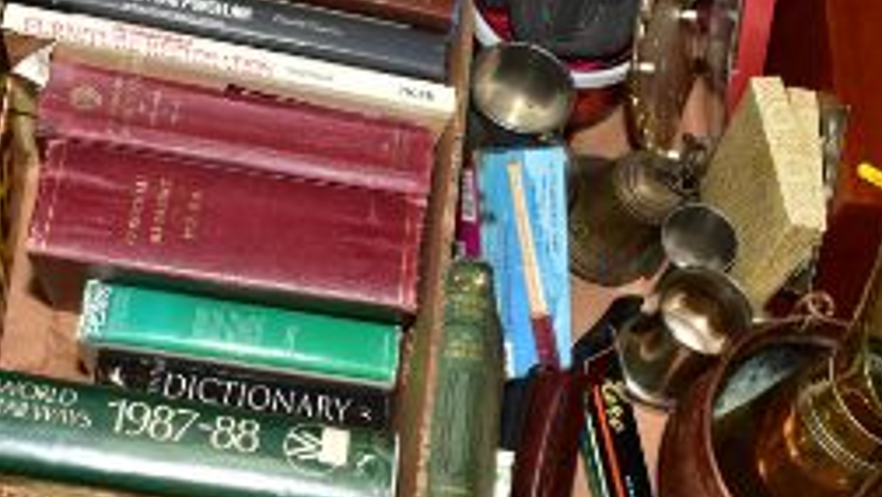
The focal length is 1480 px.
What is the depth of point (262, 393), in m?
1.073
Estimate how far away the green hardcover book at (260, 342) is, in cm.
106.2
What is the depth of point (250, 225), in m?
1.062
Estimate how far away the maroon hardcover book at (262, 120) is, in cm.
109.7
